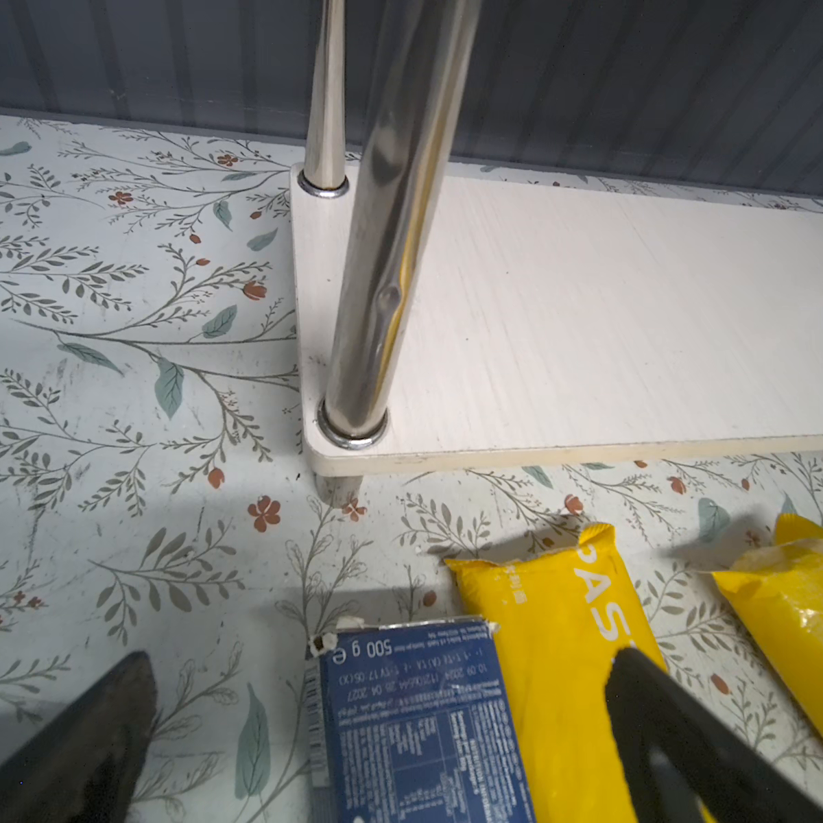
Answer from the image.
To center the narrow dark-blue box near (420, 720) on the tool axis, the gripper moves 1 cm right and 8 cm down.
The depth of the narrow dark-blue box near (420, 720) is 17 cm.
